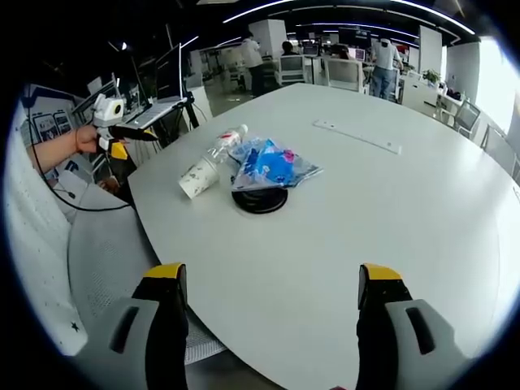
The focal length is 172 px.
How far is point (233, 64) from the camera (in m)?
3.868
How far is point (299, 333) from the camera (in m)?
0.161
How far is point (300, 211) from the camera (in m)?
0.302
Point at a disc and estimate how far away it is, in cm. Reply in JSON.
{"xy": [260, 200], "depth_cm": 32.2}
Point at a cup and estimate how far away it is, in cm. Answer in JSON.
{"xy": [196, 177], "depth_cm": 33.6}
